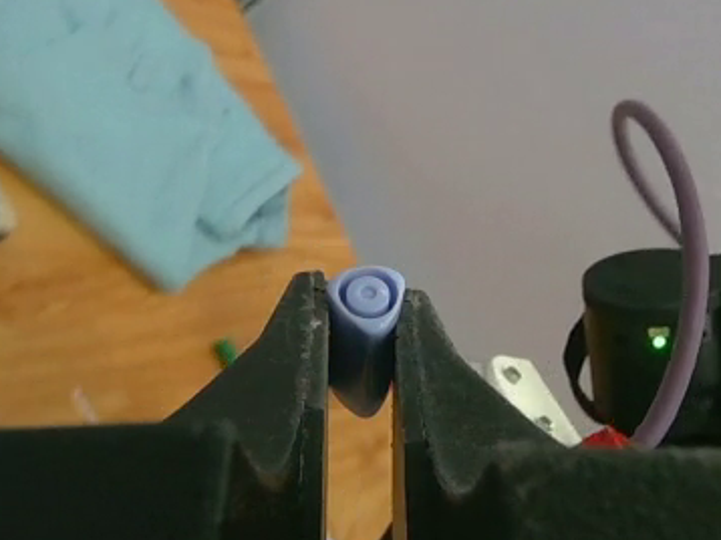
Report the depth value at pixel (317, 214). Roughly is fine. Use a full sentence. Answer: The image puts pixel (317, 214) at a depth of 777 mm.
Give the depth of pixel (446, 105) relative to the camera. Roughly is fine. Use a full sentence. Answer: The camera is separated from pixel (446, 105) by 802 mm.
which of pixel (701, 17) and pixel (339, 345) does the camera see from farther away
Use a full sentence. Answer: Comparing how far pixel (701, 17) and pixel (339, 345) are from the camera, the farther is pixel (701, 17).
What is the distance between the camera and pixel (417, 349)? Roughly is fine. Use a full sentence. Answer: Looking through the camera, pixel (417, 349) is about 109 mm away.
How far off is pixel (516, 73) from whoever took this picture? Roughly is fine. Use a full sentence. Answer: Pixel (516, 73) is at a depth of 764 mm.
